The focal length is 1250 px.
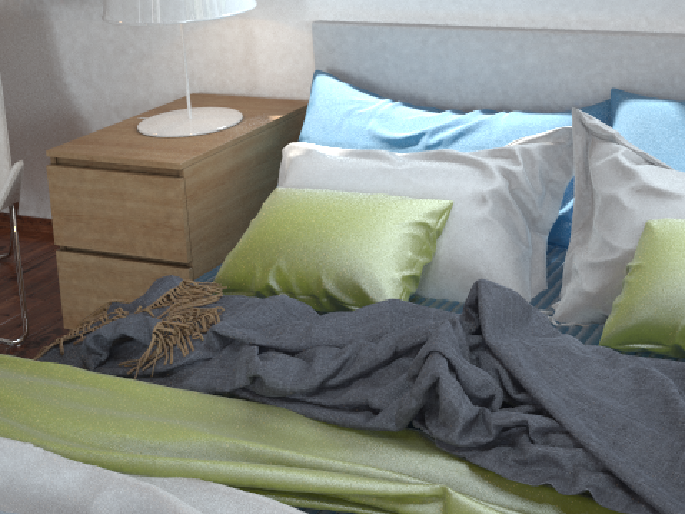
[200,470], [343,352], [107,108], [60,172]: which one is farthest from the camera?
[107,108]

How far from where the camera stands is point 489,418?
1955 mm

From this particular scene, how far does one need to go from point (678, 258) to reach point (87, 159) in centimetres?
157

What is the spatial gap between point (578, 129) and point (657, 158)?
224 mm

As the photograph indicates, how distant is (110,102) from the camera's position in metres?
4.01

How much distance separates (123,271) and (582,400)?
5.33ft

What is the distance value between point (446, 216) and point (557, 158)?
0.30 meters

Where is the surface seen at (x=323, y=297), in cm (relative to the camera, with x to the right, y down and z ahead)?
(-4, 8, 269)

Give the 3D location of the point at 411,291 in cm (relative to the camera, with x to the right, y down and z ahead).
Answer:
(14, 7, 266)

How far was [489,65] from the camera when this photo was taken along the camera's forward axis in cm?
324

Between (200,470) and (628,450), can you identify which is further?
(200,470)

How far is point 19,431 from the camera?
219 centimetres

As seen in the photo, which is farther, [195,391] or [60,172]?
[60,172]

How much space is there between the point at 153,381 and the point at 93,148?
1.05m

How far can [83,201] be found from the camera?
130 inches

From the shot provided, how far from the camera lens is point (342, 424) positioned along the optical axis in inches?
83.1

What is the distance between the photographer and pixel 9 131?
14.0 feet

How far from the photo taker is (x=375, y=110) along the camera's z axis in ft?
10.5

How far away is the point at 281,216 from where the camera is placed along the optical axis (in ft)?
9.22

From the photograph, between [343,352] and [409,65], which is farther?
[409,65]

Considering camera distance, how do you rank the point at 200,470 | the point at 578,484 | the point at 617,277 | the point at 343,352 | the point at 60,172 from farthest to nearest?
the point at 60,172, the point at 617,277, the point at 343,352, the point at 200,470, the point at 578,484

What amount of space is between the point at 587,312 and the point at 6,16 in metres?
2.40

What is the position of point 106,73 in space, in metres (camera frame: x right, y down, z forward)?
(-0.74, -0.57, 3.98)
